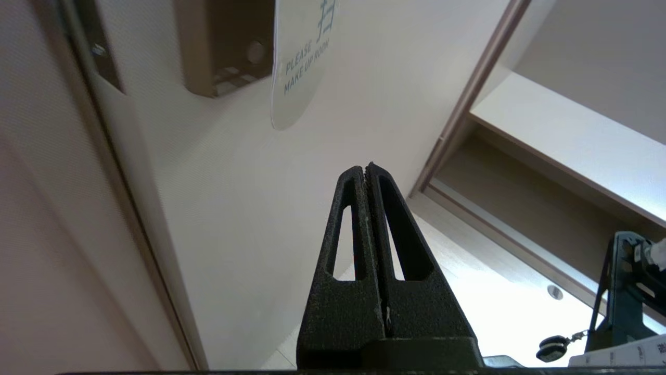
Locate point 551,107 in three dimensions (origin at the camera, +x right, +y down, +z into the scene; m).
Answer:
(0.766, -0.299, 1.183)

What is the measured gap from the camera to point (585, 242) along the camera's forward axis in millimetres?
1238

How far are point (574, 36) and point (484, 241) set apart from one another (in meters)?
0.768

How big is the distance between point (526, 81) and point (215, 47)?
1.385 metres

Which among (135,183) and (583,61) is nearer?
(135,183)

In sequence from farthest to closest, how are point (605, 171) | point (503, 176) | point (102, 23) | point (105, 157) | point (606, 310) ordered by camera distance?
point (503, 176), point (605, 171), point (606, 310), point (105, 157), point (102, 23)

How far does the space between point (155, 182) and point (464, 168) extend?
1302mm

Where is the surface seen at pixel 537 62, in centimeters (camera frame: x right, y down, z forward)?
(75.6, -48.3, 125.1)

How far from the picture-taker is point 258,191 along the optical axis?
35.0 centimetres

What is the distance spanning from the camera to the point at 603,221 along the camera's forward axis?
132.4cm

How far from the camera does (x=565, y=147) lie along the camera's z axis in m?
1.043

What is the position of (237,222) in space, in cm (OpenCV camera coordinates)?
(-9.9, 3.1, 34.8)

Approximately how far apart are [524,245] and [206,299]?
1.130m

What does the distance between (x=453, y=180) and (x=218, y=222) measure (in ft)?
3.719

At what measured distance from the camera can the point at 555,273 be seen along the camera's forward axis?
3.775ft

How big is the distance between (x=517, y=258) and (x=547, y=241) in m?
0.128

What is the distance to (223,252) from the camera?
1.186 ft

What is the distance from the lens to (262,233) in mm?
413

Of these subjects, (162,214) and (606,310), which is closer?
(162,214)

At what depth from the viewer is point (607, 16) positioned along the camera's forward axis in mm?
1076

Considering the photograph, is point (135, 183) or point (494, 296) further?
point (494, 296)

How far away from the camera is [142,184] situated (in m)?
0.238

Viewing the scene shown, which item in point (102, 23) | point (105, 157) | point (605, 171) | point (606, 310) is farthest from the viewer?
point (605, 171)
